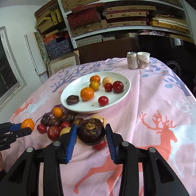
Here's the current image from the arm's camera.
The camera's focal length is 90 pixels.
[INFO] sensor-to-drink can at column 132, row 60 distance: 446 millimetres
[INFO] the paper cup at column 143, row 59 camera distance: 416 millimetres
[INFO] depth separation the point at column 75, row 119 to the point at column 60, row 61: 1115 millimetres
